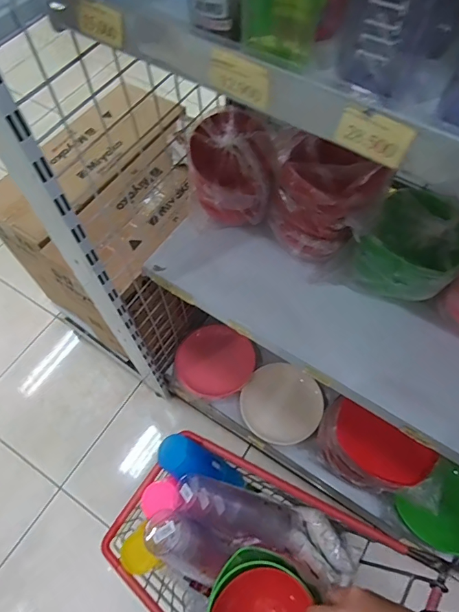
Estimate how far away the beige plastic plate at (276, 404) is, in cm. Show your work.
Endpoints: (239, 404), (324, 404)
Real size ≈ 23.4 cm
Size in pixels = 324 - 239 = 85 px
Focal length ≈ 410 px
Distance from the camera = focal length · real size / size in pixels = 410 · 23.4 / 85 = 112.9 cm
